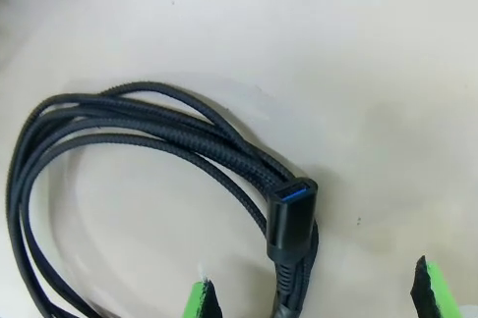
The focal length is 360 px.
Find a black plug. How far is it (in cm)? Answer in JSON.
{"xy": [292, 199], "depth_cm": 12.4}
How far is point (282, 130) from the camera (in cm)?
14.4
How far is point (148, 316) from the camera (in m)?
0.198
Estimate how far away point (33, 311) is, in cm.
21.7
